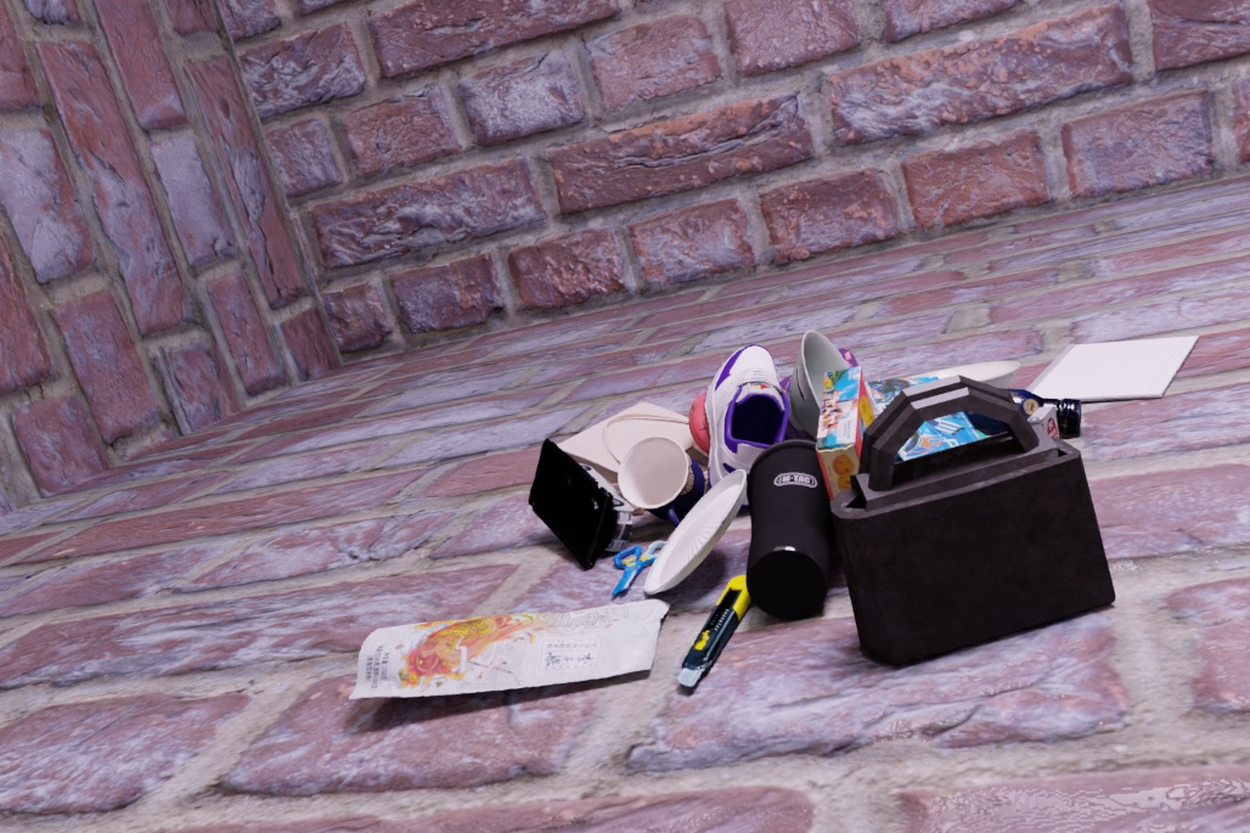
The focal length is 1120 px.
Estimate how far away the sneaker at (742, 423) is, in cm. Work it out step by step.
Edge pixels: (742, 348), (748, 472)
Physical span across the line of sight ≈ 14.8 cm
Span in pixels = √((748 − 742)² + (472 − 348)²) = 124 px
Distance from the camera = focal length × physical span ÷ span in pixels = 1120 × 14.8 ÷ 124 = 133.7 cm
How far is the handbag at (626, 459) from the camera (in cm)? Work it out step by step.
Edge pixels: (576, 433), (682, 519)
Physical span across the line of sight ≈ 17.6 cm
Span in pixels = √((682 − 576)² + (519 − 433)²) = 136 px
Distance from the camera = focal length × physical span ÷ span in pixels = 1120 × 17.6 ÷ 136 = 144.9 cm
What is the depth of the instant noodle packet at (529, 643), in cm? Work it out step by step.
Edge pixels: (357, 667), (657, 637)
Physical span across the line of sight ≈ 27.5 cm
Span in pixels = √((657 − 357)² + (667 − 637)²) = 301 px
Distance from the camera = focal length × physical span ÷ span in pixels = 1120 × 27.5 ÷ 301 = 102.3 cm
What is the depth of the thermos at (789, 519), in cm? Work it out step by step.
Edge pixels: (792, 439), (788, 621)
Physical span across the line of sight ≈ 17.3 cm
Span in pixels = √((792 − 788)² + (621 − 439)²) = 182 px
Distance from the camera = focal length × physical span ÷ span in pixels = 1120 × 17.3 ÷ 182 = 106.5 cm
